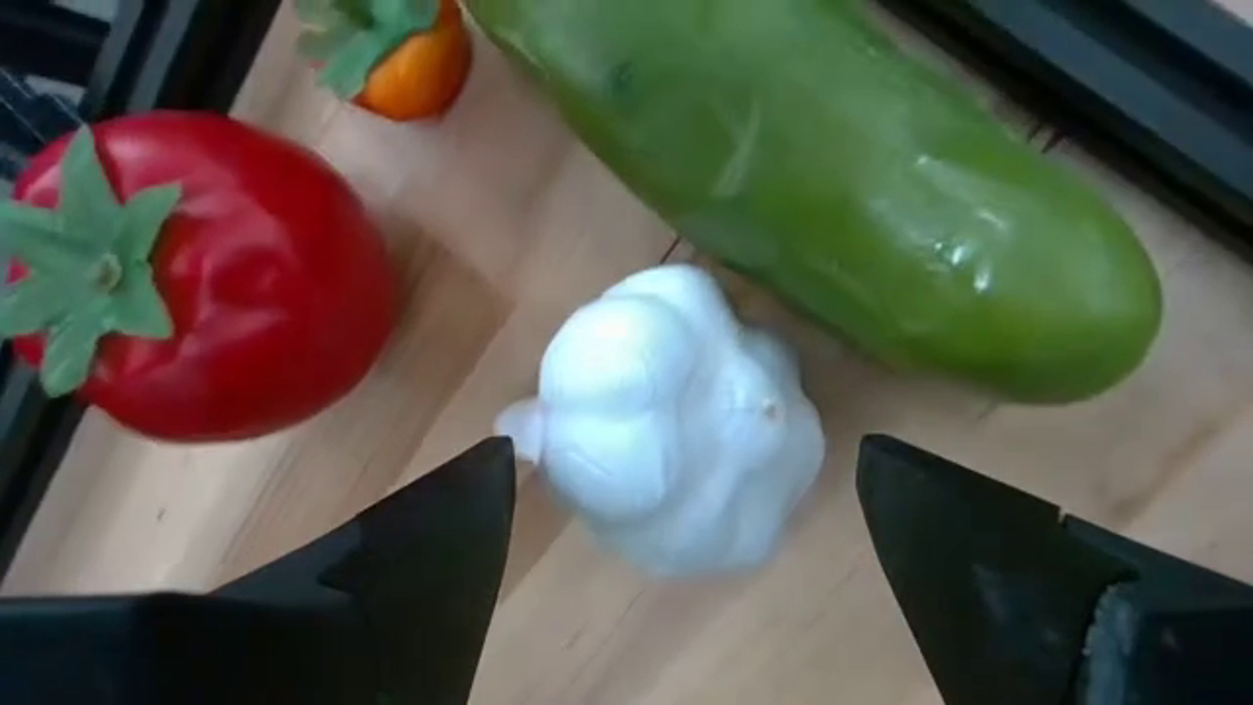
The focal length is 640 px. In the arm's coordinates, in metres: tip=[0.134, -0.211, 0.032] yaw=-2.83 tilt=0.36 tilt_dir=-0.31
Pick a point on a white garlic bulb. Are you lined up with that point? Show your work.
White garlic bulb: pixel (676, 425)
Where the gripper would land: (710, 444)
Error right in the picture ≈ -0.005 m
Error up in the picture ≈ 0.004 m
Picture right, in the arm's axes = (cos(yaw), sin(yaw)) = (cos(-2.83), sin(-2.83)) = (-0.952, -0.307)
Picture up, in the arm's axes = (-sin(yaw), cos(yaw)) = (0.307, -0.952)
Move = error right × picture right + error up × picture up = -0.005 × (-0.952, -0.307) + 0.004 × (0.307, -0.952) = (0.006, -0.002) m
New position = tip + move = (0.134, -0.211) + (0.006, -0.002) = (0.140, -0.213) m
Distance to move = √(0.006² + (-0.002)²) = 0.006 m
Lined up (within 0.02 m)? 0.006 < 0.02, so yes
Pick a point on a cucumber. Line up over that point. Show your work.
Cucumber: pixel (862, 179)
Where the gripper would land: (710, 444)
Error right in the picture ≈ 0.025 m
Error up in the picture ≈ 0.048 m
Picture right, in the arm's axes = (cos(yaw), sin(yaw)) = (cos(-2.83), sin(-2.83)) = (-0.952, -0.307)
Picture up, in the arm's axes = (-sin(yaw), cos(yaw)) = (0.307, -0.952)
Move = error right × picture right + error up × picture up = 0.025 × (-0.952, -0.307) + 0.048 × (0.307, -0.952) = (-0.009, -0.053) m
New position = tip + move = (0.134, -0.211) + (-0.009, -0.053) = (0.125, -0.264) m
Distance to move = √((-0.009)² + (-0.053)²) = 0.054 m
Already lined up (within 0.02 m)? 0.054 ≥ 0.02, so no
